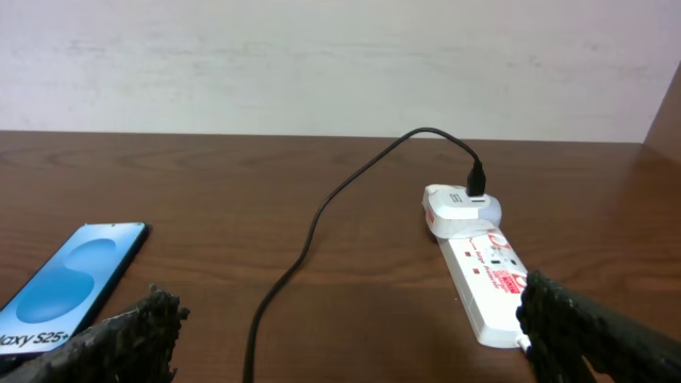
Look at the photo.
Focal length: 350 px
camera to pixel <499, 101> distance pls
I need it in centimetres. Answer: approximately 58.4cm
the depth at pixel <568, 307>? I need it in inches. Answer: approximately 2.9in
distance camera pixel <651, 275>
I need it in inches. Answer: approximately 13.2in
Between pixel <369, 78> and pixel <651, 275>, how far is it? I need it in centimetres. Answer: approximately 43.3cm
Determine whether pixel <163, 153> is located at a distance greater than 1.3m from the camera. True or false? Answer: false
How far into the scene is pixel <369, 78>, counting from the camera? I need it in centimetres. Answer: approximately 56.3cm
